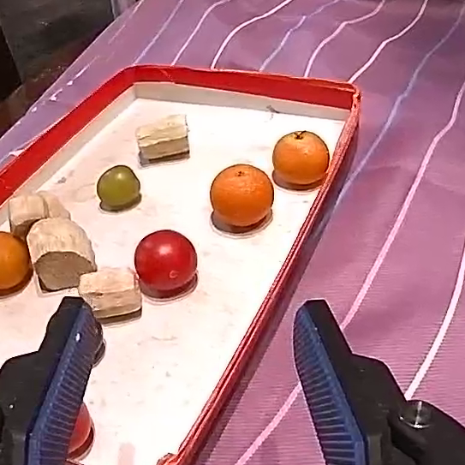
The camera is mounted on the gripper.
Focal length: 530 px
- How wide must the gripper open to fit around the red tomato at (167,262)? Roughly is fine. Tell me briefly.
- About 3 centimetres, judging by the image.
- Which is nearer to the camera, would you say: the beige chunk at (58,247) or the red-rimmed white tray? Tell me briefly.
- the red-rimmed white tray
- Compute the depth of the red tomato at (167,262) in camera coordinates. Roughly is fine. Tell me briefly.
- About 26 centimetres from the camera.
